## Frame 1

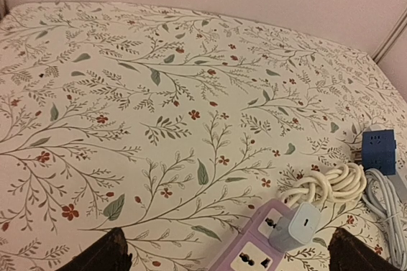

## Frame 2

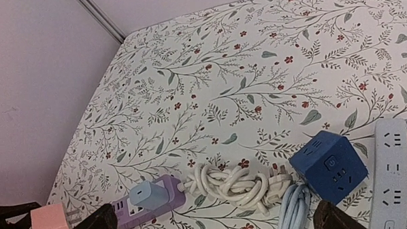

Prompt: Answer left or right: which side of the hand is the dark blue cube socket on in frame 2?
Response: right

